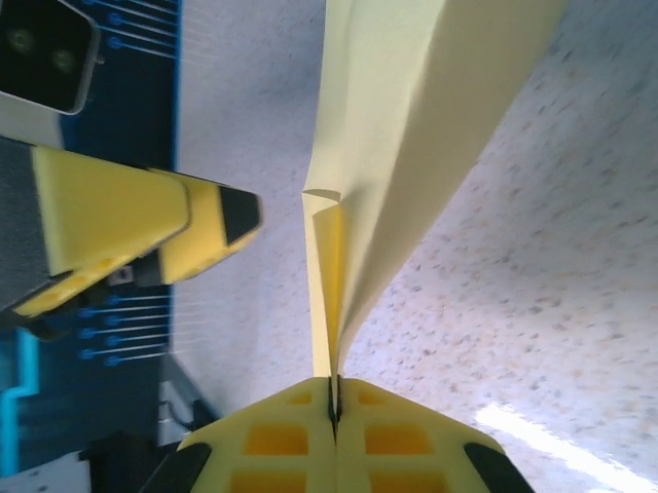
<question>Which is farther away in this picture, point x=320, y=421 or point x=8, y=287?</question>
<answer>point x=8, y=287</answer>
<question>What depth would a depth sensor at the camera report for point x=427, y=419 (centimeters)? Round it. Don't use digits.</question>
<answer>seven centimetres</answer>
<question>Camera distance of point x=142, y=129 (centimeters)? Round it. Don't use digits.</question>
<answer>sixty-nine centimetres</answer>
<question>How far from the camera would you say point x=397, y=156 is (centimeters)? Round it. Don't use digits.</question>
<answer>eleven centimetres</answer>
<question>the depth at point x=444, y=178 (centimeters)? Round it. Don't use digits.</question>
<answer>twelve centimetres</answer>
